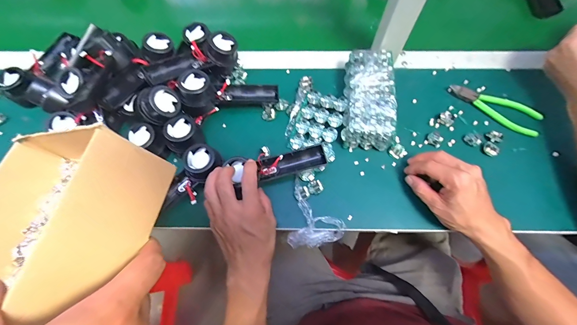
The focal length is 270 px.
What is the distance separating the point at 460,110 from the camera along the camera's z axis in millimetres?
472

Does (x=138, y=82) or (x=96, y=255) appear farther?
(x=138, y=82)

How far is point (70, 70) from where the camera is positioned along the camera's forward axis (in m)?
0.408

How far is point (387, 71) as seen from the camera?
1.475 feet

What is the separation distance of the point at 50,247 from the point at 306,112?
0.367 m

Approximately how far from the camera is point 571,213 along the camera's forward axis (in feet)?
1.342

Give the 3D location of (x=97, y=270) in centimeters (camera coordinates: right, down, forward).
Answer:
(-13.1, 7.4, 18.8)

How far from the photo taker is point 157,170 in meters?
0.231

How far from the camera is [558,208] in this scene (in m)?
0.415

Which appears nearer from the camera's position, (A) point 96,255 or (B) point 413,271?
(A) point 96,255

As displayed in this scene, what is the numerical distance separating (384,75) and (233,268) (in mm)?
375

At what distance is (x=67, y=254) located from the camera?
176 mm

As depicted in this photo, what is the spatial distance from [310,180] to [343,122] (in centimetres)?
10.9

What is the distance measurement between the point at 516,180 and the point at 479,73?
202 mm

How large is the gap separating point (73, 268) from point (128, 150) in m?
0.088

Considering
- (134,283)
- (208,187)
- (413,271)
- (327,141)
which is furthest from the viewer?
(413,271)

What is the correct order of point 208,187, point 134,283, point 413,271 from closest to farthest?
point 134,283
point 208,187
point 413,271

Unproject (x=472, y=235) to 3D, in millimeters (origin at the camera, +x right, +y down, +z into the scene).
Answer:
(245, 97, 364)

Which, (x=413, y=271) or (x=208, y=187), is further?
(x=413, y=271)

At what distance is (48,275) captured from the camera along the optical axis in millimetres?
165

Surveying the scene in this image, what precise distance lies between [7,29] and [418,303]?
2243 mm

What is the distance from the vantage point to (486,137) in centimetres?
45.1

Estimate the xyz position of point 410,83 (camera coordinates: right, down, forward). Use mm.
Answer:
(219, -142, 487)
